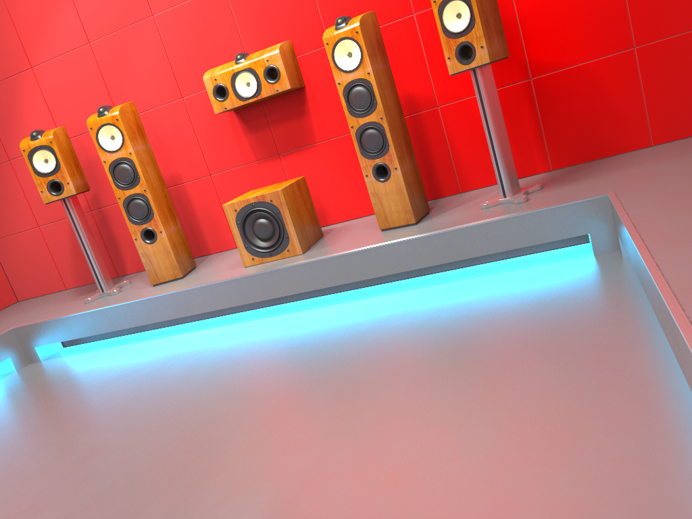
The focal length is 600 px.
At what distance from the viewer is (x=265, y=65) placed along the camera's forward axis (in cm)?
326

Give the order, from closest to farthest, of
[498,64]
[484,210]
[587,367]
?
1. [587,367]
2. [484,210]
3. [498,64]

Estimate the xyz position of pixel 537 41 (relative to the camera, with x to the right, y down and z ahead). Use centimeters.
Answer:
(98, -111, 306)

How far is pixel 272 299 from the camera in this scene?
330 cm

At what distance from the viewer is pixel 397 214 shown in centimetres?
301

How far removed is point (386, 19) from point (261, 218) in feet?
4.16

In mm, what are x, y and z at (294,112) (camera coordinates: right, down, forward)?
(-306, -869, 3542)

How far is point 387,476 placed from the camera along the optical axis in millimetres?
1509

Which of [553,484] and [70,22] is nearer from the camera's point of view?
[553,484]

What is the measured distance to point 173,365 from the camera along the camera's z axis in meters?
2.84

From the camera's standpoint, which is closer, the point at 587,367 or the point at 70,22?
the point at 587,367

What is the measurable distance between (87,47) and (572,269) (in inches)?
126

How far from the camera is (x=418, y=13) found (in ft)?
10.4

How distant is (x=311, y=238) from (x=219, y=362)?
0.90m

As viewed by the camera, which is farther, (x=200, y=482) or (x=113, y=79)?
(x=113, y=79)

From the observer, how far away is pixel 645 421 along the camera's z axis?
141 cm

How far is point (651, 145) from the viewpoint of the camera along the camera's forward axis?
121 inches

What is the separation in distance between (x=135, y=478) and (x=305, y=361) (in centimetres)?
77

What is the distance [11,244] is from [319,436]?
3676 millimetres

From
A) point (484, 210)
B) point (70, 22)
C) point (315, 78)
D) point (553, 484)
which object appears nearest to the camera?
point (553, 484)

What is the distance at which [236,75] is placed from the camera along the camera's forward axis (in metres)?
3.33

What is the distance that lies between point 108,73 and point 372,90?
1939 mm

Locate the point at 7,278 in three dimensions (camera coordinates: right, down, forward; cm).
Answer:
(-260, 15, 460)
